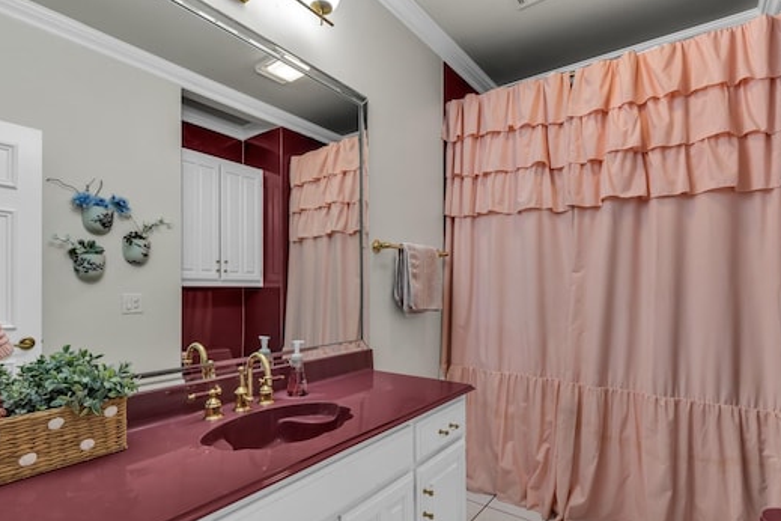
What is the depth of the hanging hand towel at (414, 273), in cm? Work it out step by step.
Opposite edges: (418, 244), (418, 313)
Real size: about 31.9 cm
Size in the image = 313 - 244 = 69 px
Focal length: about 440 px
Distance = focal length * real size / size in the image = 440 * 31.9 / 69 = 203.4 cm
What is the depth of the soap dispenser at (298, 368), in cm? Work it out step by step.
Opposite edges: (297, 339), (297, 396)
Real size: about 19.2 cm
Size in the image = 396 - 339 = 57 px
Distance = focal length * real size / size in the image = 440 * 19.2 / 57 = 148.2 cm
